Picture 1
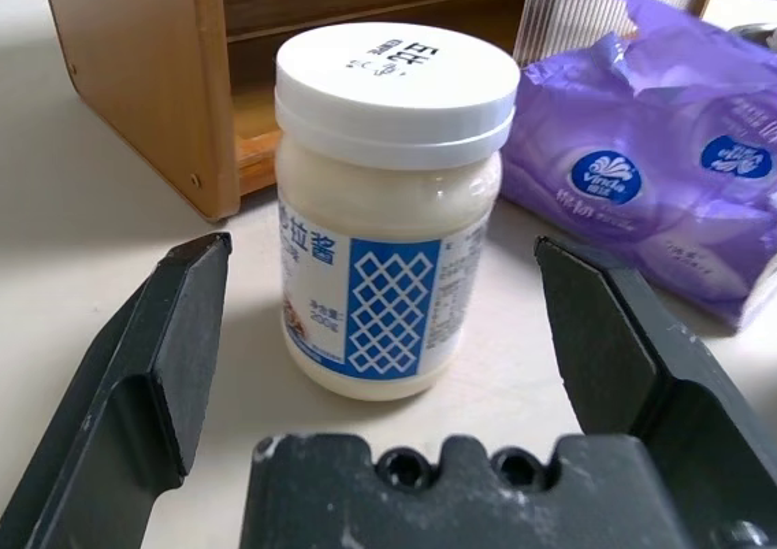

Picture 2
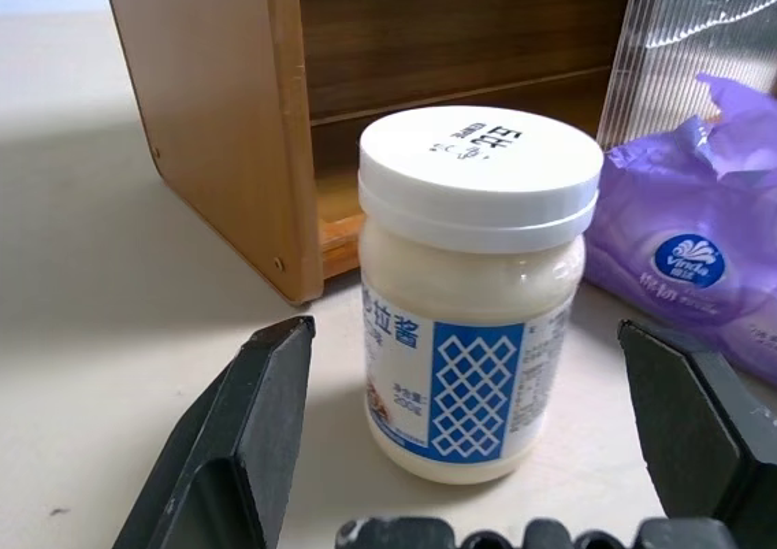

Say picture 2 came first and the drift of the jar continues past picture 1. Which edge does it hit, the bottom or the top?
the top
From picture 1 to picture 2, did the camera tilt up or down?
up
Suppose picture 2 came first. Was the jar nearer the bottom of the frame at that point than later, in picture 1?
yes
